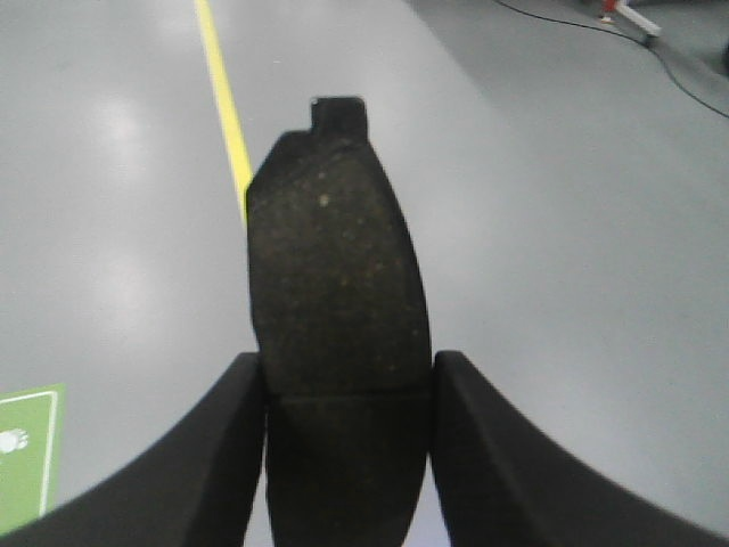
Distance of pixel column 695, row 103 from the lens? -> Close to 87.0in.
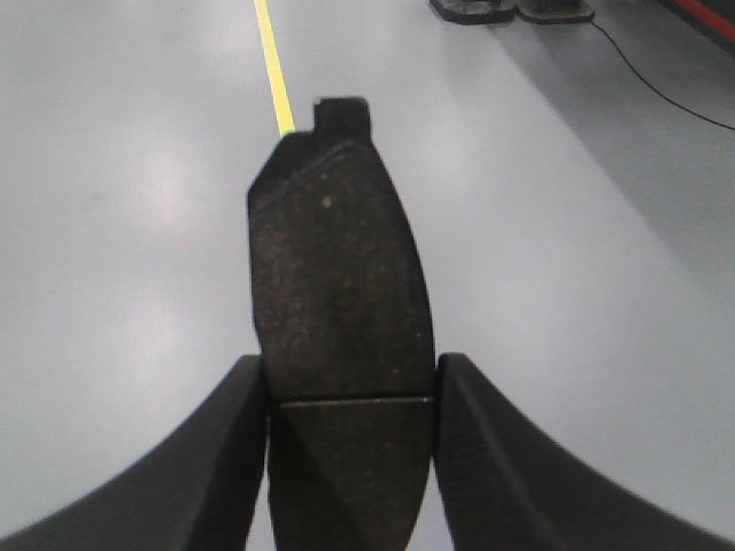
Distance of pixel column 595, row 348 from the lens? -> Close to 53.3in.
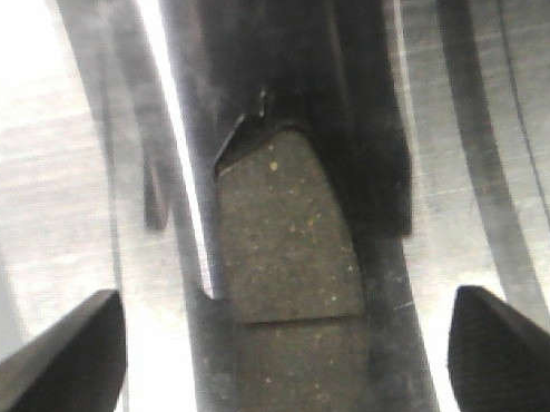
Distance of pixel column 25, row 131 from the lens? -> Close to 5.5in.
